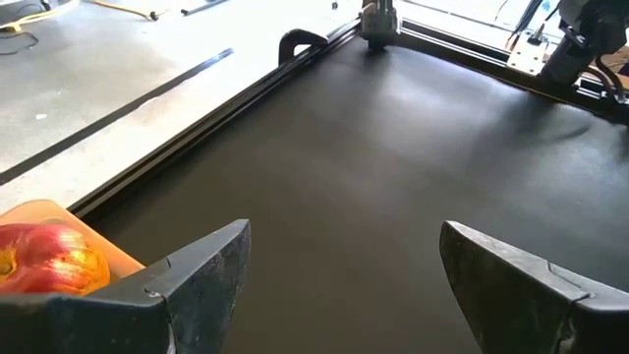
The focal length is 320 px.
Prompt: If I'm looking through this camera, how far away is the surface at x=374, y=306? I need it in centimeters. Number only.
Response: 28.0

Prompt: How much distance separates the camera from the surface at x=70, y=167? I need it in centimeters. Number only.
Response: 146.6

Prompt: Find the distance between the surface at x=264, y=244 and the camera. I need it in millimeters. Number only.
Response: 309

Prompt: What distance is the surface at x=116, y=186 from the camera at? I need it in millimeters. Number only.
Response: 315

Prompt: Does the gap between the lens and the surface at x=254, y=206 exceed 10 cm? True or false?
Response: True

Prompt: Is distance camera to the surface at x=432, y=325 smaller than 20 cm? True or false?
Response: False

